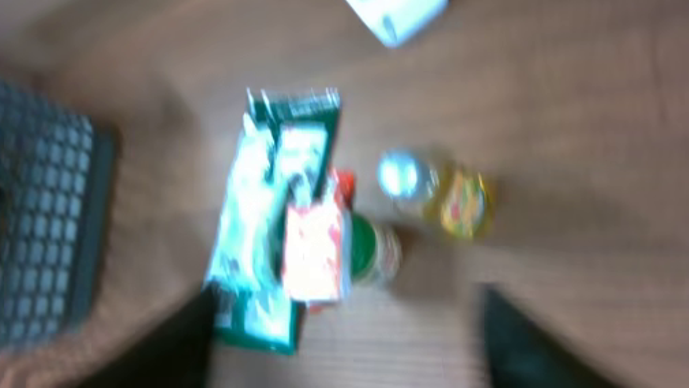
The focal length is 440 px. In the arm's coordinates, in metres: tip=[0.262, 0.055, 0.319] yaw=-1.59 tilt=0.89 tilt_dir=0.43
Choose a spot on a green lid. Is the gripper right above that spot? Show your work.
Green lid: pixel (363, 243)
Spot straight below the gripper: (538, 304)
Gap right in the picture ~ -0.123 m
Gap up in the picture ~ 0.049 m
Picture right, in the arm's axes = (cos(yaw), sin(yaw)) = (cos(-1.59), sin(-1.59)) = (-0.019, -1.000)
Picture up, in the arm's axes = (-sin(yaw), cos(yaw)) = (1.000, -0.019)
Move = gap right * picture right + gap up * picture up = -0.123 * (-0.019, -1.000) + 0.049 * (1.000, -0.019) = (0.051, 0.122) m
Target = tip + move = (0.262, 0.055) + (0.051, 0.122) = (0.313, 0.177) m
Distance to move = sqrt(0.051**2 + 0.122**2) = 0.132 m
Lined up (within 0.02 m)? 0.132 >= 0.02, so no
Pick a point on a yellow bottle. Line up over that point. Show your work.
Yellow bottle: pixel (440, 191)
Spot straight below the gripper: (538, 304)
Gap right in the picture ~ -0.039 m
Gap up in the picture ~ 0.073 m
Picture right, in the arm's axes = (cos(yaw), sin(yaw)) = (cos(-1.59), sin(-1.59)) = (-0.019, -1.000)
Picture up, in the arm's axes = (-sin(yaw), cos(yaw)) = (1.000, -0.019)
Move = gap right * picture right + gap up * picture up = -0.039 * (-0.019, -1.000) + 0.073 * (1.000, -0.019) = (0.074, 0.038) m
Target = tip + move = (0.262, 0.055) + (0.074, 0.038) = (0.336, 0.093) m
Distance to move = sqrt(0.074**2 + 0.038**2) = 0.083 m
Lined up already (within 0.02 m)? 0.083 >= 0.02, so no
